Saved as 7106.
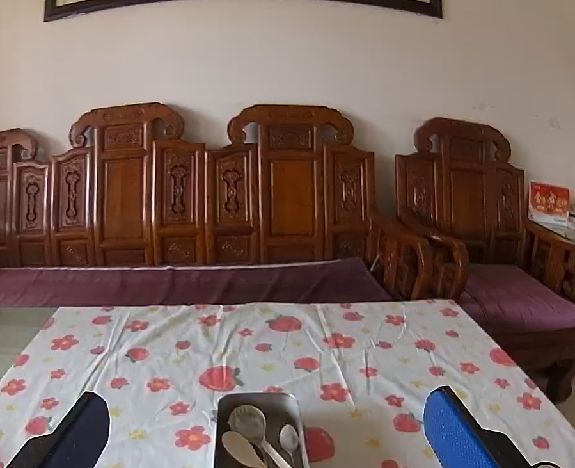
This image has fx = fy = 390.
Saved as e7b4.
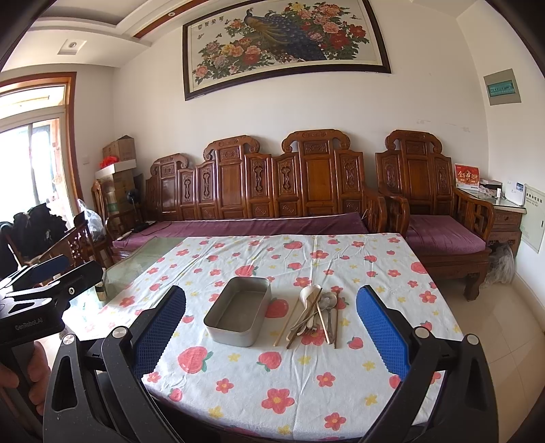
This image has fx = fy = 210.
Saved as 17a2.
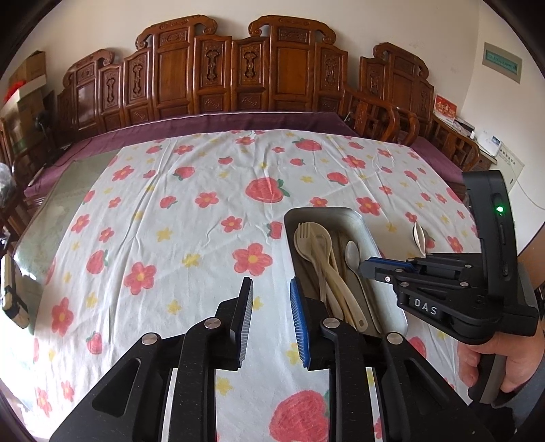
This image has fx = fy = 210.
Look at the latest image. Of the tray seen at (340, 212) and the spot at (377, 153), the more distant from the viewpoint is the spot at (377, 153).
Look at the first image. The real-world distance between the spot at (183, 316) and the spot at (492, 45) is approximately 182.0 centimetres.
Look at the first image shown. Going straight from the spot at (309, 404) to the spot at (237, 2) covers 155.9 centimetres.
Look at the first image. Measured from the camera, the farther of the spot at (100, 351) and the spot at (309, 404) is the spot at (100, 351).
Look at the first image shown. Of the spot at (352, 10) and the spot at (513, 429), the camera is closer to the spot at (513, 429).
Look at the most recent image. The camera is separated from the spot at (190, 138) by 54.6 centimetres.
